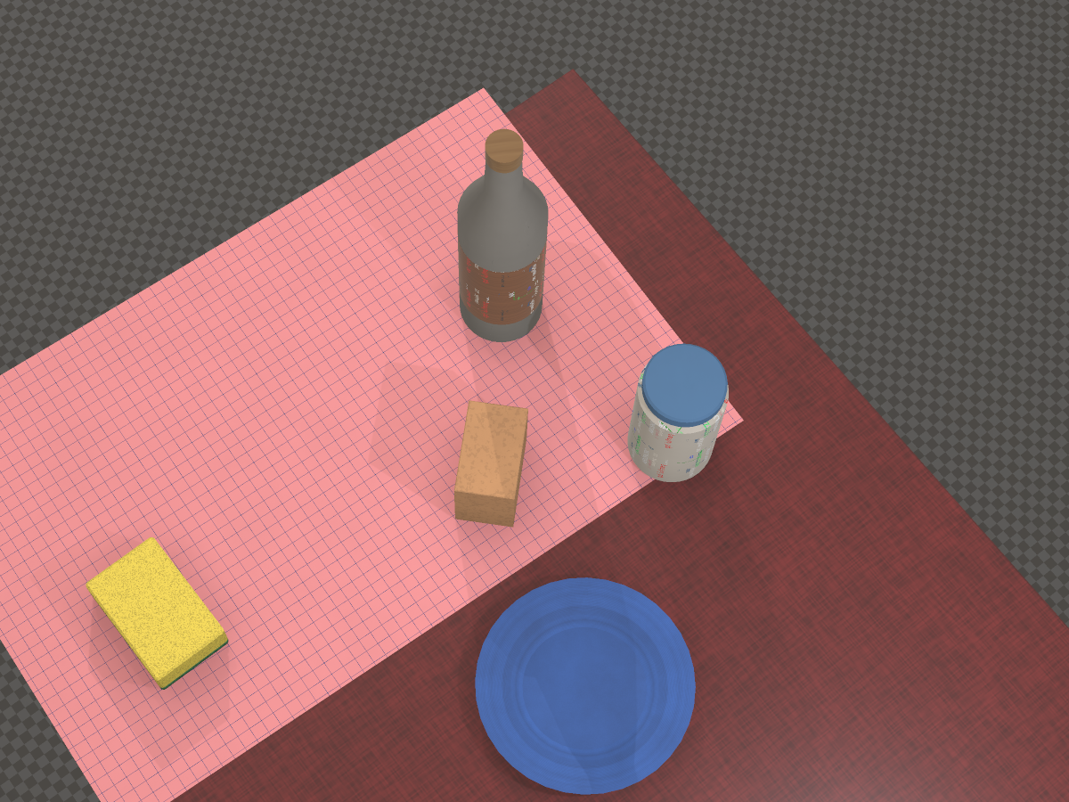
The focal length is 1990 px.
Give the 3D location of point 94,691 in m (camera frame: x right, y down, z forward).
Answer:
(-0.373, 0.246, 1.690)

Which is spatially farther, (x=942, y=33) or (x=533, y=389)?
(x=942, y=33)

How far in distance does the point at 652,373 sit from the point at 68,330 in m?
1.087

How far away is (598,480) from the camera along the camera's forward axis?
5.806ft

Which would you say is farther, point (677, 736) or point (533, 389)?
point (533, 389)

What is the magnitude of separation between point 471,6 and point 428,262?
926 millimetres

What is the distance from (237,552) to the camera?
5.700 ft

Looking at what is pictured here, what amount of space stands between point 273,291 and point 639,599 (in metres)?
0.442

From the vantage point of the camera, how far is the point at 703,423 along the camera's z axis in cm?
165.0

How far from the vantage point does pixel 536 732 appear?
5.516ft

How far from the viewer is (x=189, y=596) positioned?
66.31 inches

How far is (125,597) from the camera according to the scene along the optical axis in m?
1.683

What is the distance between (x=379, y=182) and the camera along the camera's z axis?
1.873 m

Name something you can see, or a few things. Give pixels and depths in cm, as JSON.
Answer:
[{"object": "sponge", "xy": [158, 613], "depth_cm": 167.8}, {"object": "plate", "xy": [585, 685], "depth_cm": 169.8}]

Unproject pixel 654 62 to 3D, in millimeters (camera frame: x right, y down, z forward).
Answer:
(160, -450, 2653)

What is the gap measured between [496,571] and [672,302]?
11.99 inches

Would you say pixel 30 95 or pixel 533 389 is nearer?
pixel 533 389

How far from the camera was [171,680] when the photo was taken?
168.2cm
